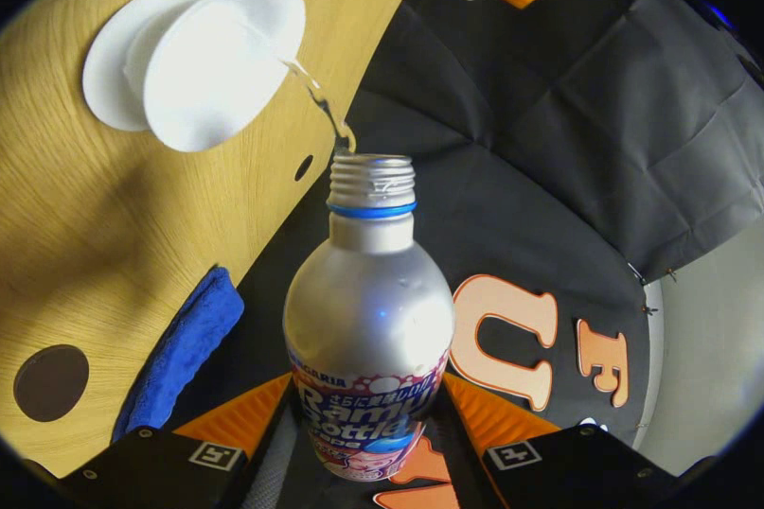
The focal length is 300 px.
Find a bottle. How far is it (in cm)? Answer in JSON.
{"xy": [368, 330], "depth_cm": 8.3}
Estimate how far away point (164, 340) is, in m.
0.287
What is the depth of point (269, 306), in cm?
51.1
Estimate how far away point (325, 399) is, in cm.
9.4
